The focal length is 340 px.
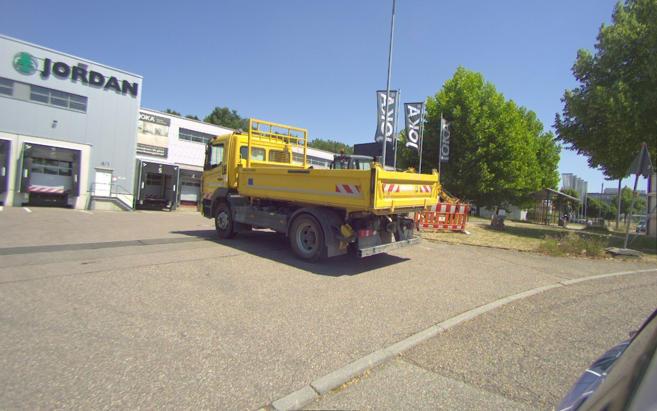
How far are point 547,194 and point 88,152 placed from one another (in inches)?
1421

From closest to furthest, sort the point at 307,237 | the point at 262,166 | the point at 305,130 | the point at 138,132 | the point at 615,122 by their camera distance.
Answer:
the point at 307,237 < the point at 262,166 < the point at 305,130 < the point at 615,122 < the point at 138,132

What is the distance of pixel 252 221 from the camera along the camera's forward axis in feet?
26.6

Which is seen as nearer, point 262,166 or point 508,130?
point 262,166

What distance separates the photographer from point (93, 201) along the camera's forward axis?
2623 cm

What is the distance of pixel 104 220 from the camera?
1295 centimetres

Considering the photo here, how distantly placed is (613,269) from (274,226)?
25.2ft

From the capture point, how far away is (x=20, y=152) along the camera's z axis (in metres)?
24.2

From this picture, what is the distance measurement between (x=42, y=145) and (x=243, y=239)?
24660mm

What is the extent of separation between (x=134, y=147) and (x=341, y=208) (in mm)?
33163

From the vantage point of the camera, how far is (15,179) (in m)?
24.1

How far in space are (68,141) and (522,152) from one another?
109 ft

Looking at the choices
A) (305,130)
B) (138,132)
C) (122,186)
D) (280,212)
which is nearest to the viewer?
(280,212)

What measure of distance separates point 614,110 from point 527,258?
25.9 feet

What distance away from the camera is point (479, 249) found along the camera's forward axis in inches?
358

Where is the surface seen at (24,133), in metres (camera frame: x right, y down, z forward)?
(-21.45, -4.67, 24.29)

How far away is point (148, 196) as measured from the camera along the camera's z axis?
3241cm

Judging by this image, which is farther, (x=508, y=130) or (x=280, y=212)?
(x=508, y=130)

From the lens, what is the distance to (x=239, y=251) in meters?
7.31

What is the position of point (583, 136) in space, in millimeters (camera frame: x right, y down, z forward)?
(10522, -2557, 13778)

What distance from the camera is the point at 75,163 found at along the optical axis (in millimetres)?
25941

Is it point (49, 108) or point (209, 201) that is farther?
point (49, 108)

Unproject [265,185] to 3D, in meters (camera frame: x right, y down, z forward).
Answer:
(-1.35, -0.34, 7.80)
